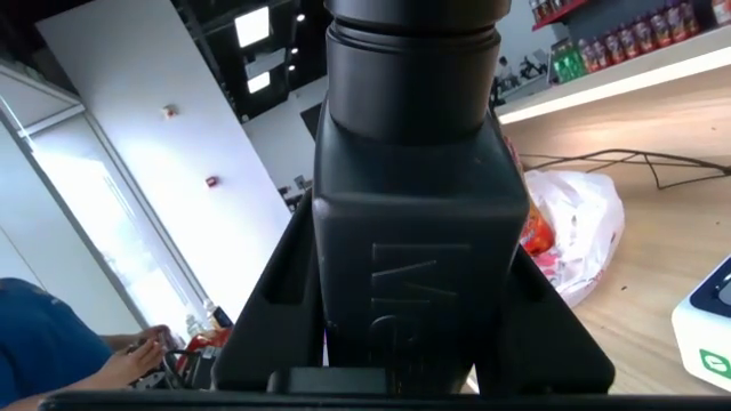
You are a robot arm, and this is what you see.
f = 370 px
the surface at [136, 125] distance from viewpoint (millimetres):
3649
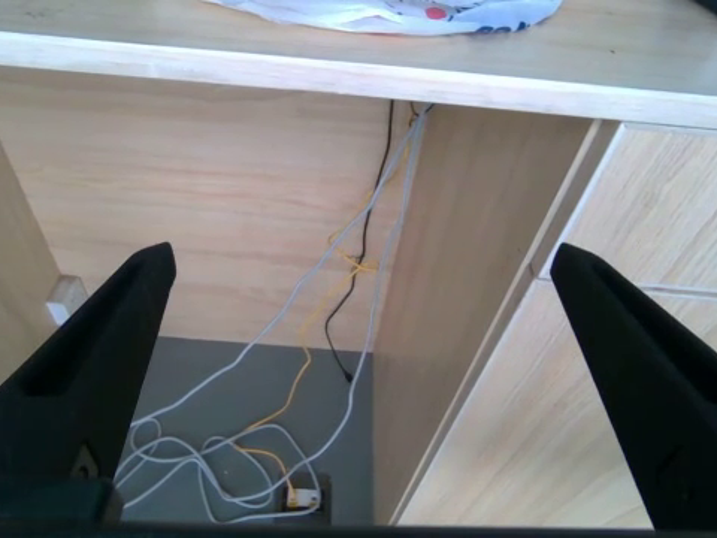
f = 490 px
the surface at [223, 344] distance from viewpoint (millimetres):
1221
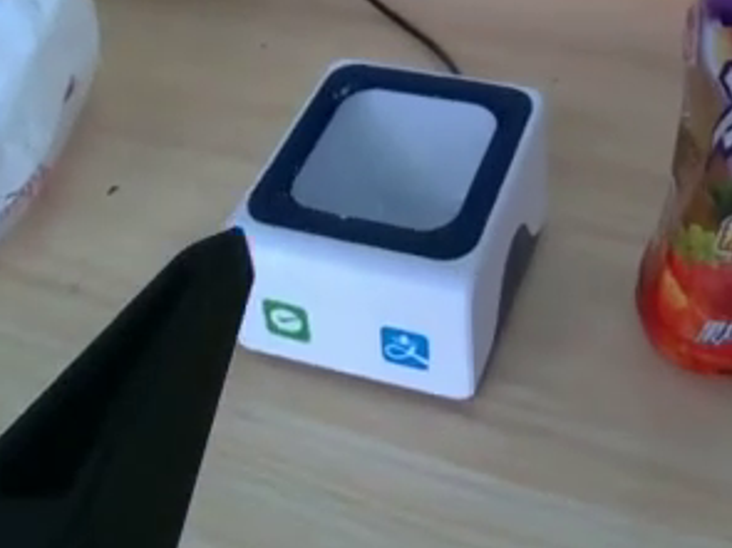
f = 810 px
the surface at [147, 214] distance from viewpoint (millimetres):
404
